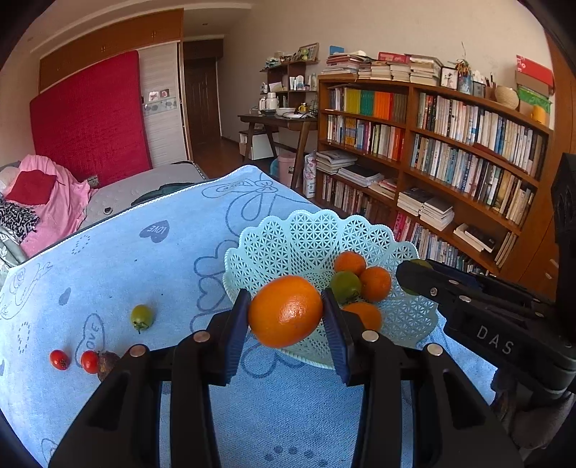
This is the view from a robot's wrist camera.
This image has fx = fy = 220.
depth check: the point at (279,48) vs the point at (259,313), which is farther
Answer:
The point at (279,48).
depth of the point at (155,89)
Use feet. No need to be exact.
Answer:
7ft.
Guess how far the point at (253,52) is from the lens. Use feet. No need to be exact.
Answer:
8ft.
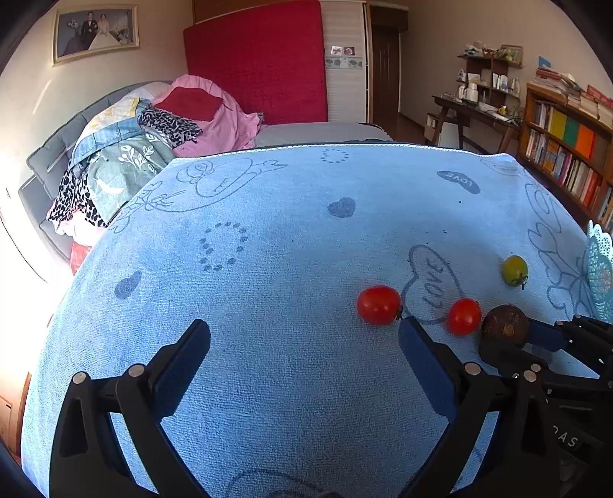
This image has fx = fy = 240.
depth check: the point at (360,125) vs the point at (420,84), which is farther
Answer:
The point at (420,84).
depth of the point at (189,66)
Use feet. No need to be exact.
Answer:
7ft.
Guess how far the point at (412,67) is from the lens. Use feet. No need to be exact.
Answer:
10ft.
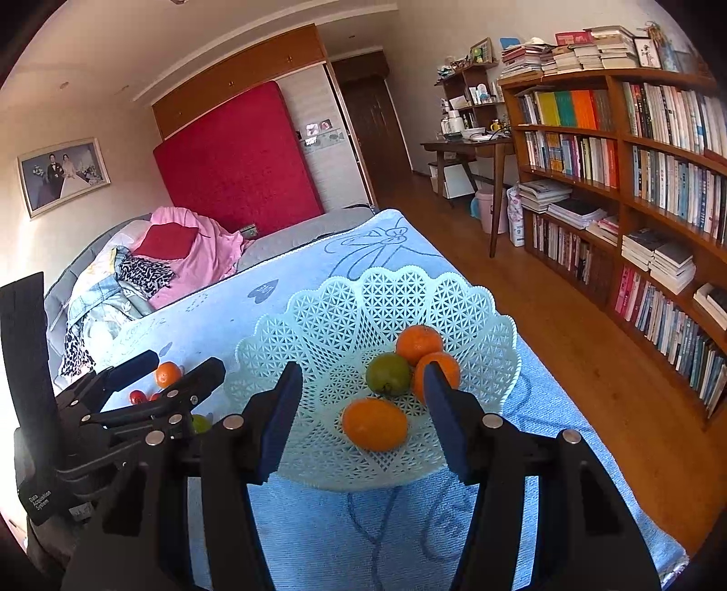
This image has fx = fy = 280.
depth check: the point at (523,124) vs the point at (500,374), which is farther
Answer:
The point at (523,124).
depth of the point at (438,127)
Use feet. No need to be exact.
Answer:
10ft.
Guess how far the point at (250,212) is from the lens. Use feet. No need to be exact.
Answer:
10ft.
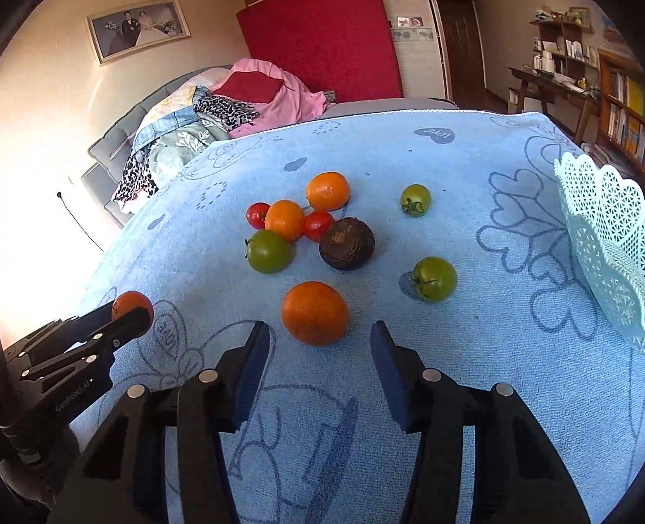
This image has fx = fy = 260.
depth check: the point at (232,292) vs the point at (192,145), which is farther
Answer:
The point at (192,145).
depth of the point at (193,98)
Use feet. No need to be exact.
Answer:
4ft.
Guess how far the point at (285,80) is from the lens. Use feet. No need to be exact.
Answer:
5ft.
